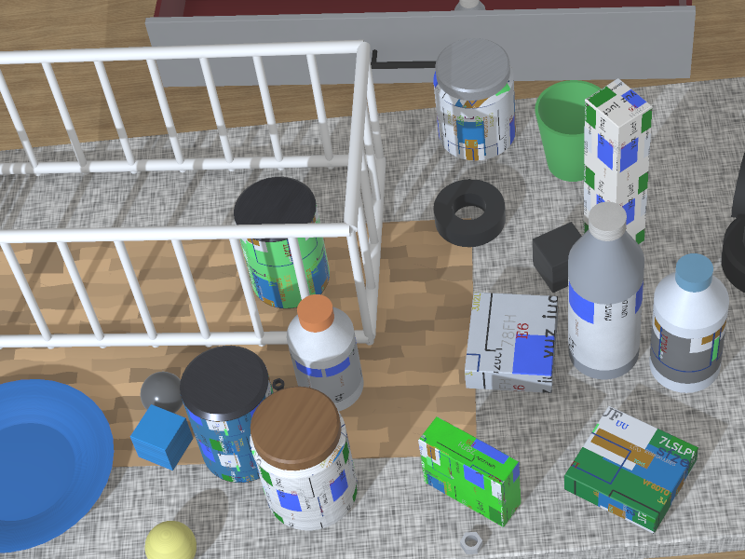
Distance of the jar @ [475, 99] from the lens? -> about 5.0 ft
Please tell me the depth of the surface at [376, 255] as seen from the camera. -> about 5.0 ft
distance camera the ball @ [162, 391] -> about 4.7 ft
